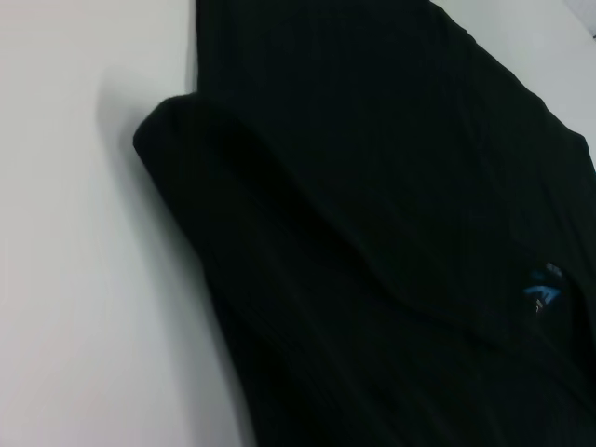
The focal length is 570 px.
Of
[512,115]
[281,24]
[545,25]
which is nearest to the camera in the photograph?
[281,24]

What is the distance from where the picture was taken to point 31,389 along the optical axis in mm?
151

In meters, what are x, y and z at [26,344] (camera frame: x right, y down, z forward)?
(-0.072, 0.032, 0.155)

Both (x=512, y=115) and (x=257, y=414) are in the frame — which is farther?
(x=512, y=115)

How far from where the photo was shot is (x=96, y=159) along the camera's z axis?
0.197m

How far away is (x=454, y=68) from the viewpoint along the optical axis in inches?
18.54

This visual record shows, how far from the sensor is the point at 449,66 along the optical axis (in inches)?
18.25

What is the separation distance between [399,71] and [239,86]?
17.3 cm

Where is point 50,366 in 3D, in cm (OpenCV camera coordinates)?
(-6.6, 3.8, 15.7)

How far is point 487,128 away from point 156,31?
1.006 ft

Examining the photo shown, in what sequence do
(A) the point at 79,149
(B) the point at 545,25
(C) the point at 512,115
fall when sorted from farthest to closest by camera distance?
(B) the point at 545,25, (C) the point at 512,115, (A) the point at 79,149

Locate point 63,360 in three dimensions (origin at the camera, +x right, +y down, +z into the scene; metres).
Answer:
(-0.063, 0.037, 0.160)

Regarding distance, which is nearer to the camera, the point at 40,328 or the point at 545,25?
the point at 40,328

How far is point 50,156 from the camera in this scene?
0.608 ft

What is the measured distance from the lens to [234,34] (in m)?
0.284

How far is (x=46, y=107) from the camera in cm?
19.3

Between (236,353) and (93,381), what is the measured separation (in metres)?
0.053

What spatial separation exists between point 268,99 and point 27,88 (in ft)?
0.403

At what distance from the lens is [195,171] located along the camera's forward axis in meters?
0.215

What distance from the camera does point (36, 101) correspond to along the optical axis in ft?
0.627

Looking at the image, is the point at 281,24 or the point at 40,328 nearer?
the point at 40,328

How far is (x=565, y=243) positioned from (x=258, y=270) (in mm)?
351

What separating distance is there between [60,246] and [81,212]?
1.5cm
